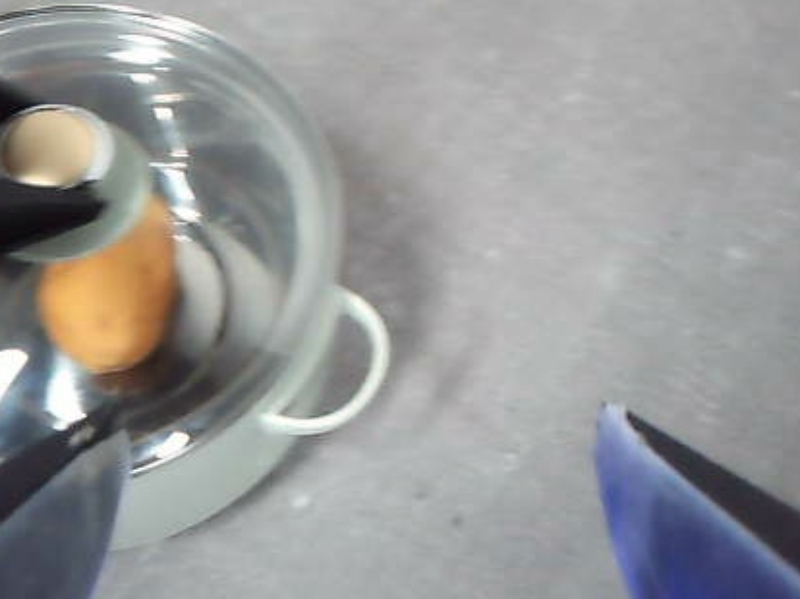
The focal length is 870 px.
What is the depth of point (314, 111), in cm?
59.8
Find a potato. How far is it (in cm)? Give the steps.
Position in the image: (103, 302)
Endpoints: (52, 341), (175, 261)
Size in pixels = sqrt((175 - 52)^2 + (341 - 261)^2) = 147 px
Real size ≈ 6.9 cm
Distance from the camera = focal length * real size / size in pixels = 870 * 6.9 / 147 = 40.8 cm
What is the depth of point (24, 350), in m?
0.466
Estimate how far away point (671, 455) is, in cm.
11.1
